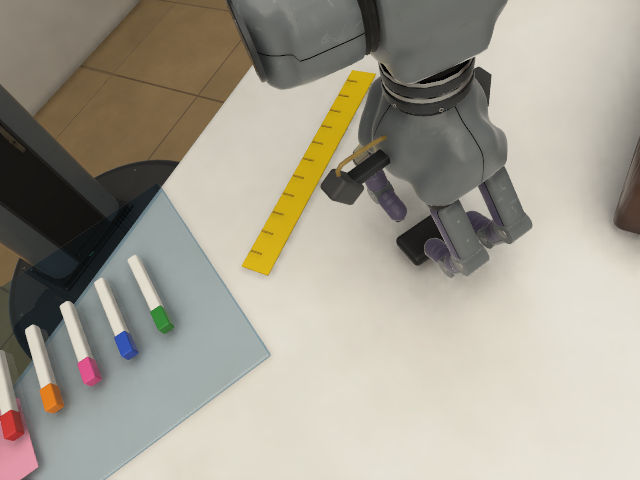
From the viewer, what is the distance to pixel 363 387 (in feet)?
1.468

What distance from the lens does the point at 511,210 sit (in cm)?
38.7

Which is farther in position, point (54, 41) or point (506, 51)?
point (54, 41)

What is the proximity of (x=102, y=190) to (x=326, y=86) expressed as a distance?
30.33 inches

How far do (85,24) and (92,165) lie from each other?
70.8 centimetres

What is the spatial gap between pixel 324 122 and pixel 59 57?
1.856 meters

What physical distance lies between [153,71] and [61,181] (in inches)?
40.99

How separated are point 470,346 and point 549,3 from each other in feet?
1.519

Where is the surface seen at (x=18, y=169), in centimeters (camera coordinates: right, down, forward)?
(-59.8, -14.0, 100.2)

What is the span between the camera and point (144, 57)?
2.042m

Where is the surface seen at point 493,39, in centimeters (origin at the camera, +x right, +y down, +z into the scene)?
(21.5, -24.9, 62.6)

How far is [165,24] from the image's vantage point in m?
2.127

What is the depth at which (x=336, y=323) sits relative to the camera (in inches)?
19.04

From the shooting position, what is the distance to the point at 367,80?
0.635 meters

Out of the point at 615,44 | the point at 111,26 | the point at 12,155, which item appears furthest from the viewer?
the point at 111,26

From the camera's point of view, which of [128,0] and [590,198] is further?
[128,0]

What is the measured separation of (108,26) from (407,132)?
224.2 cm

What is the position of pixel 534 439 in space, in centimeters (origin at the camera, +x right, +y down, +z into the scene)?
(16.9, 15.7, 39.8)

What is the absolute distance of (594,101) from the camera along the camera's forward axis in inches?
21.49

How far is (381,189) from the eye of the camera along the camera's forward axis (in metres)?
0.483

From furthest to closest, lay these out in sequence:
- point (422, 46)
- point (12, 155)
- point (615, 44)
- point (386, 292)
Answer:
point (12, 155) → point (615, 44) → point (386, 292) → point (422, 46)

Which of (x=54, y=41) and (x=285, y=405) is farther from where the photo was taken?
(x=54, y=41)

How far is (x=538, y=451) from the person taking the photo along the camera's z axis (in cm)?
39.3
